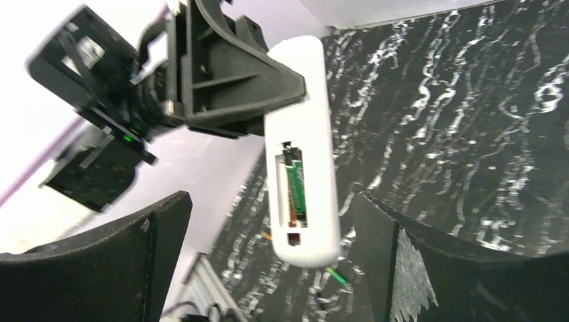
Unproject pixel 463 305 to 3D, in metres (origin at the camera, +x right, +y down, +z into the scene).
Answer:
(0.038, 0.030, 0.061)

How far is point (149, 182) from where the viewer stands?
2.246 feet

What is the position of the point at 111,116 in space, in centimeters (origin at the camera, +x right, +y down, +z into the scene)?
(-15.1, -4.1, 25.1)

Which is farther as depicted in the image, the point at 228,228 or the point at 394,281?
the point at 228,228

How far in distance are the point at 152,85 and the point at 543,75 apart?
478 millimetres

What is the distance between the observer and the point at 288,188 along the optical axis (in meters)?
0.175

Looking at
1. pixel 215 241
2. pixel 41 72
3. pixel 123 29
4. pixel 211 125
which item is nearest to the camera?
pixel 211 125

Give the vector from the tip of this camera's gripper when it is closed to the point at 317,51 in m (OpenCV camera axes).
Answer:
(0.027, -0.087, 0.029)

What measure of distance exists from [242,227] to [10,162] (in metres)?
0.476

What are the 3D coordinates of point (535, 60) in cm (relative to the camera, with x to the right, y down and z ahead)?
(34.5, -14.2, 39.7)

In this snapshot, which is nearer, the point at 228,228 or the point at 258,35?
the point at 258,35

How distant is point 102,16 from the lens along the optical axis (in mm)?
567

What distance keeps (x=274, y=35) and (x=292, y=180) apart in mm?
699

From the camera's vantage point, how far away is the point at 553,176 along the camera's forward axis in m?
0.331

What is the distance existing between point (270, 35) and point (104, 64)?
23.97 inches

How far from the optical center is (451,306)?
0.064 metres

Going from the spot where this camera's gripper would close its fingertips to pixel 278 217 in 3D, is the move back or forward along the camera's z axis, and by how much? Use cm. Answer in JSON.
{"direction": "forward", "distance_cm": 2.8}

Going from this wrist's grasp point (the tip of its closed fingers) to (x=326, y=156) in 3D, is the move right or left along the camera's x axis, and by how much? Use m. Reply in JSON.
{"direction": "right", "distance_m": 0.032}

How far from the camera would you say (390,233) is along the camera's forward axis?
0.320 ft

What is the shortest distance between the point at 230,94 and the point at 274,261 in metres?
0.468

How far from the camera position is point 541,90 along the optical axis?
37.7 centimetres

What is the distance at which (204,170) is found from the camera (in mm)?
753

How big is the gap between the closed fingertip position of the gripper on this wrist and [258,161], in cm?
65.1

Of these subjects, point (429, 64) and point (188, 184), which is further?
point (188, 184)

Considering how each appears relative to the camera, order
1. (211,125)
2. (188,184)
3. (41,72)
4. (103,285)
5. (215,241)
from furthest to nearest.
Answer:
1. (215,241)
2. (188,184)
3. (41,72)
4. (211,125)
5. (103,285)

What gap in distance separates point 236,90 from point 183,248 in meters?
0.684

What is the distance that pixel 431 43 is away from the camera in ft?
1.769
